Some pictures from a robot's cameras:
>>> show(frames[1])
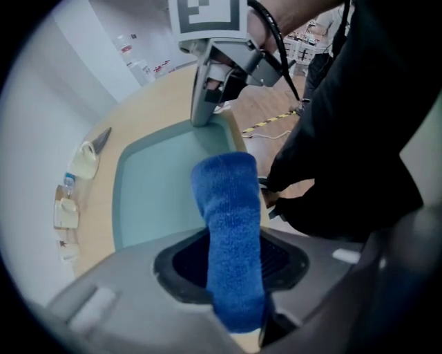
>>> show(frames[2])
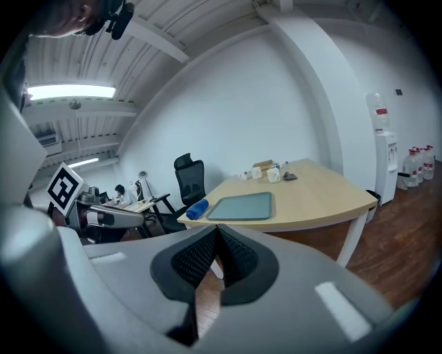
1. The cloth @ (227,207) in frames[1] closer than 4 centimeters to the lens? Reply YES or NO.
NO
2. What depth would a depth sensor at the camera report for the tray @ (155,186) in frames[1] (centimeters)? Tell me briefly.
The tray @ (155,186) in frames[1] sits about 14.6 centimeters away.
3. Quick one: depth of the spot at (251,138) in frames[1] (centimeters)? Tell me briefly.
It's 103.0 centimeters away.
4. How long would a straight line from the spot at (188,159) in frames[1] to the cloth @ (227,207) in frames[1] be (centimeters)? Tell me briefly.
Estimated: 10.7 centimeters.
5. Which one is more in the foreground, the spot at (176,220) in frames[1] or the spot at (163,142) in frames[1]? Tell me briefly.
Looks like the spot at (176,220) in frames[1].
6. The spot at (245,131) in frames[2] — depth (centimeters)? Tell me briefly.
Its depth is about 116.0 centimeters.
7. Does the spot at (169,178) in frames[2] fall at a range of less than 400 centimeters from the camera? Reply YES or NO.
YES
